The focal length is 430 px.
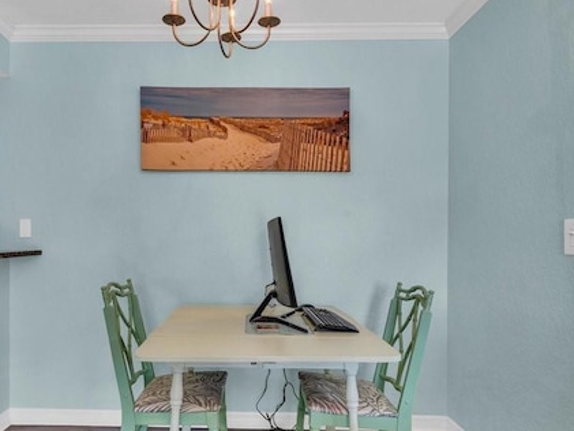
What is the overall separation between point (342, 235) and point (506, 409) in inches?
43.5

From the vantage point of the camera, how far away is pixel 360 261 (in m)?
2.50

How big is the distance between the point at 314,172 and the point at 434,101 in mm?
784

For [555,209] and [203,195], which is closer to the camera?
[555,209]

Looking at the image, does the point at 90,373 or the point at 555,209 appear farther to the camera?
the point at 90,373

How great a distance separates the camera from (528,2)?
6.46 ft

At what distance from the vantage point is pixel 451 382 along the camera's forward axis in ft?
8.07

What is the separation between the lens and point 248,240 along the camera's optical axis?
2435 millimetres

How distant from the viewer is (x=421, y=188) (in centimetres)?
256

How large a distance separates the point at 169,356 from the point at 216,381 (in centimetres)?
59

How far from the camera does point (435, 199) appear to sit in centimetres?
256

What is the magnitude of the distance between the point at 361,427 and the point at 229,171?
145 cm

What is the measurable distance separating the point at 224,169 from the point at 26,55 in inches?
52.0

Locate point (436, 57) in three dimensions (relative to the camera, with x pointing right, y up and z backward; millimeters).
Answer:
(823, 878, -2620)

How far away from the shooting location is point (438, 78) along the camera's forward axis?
261 centimetres

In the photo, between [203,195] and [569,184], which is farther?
[203,195]

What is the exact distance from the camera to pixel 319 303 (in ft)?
8.10

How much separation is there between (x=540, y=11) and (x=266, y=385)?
2.12 meters

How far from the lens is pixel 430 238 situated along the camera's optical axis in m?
2.55

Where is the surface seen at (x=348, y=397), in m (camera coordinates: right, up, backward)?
(0.22, -0.66, -1.57)

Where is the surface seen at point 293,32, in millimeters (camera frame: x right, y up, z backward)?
(23, 1022, -2504)
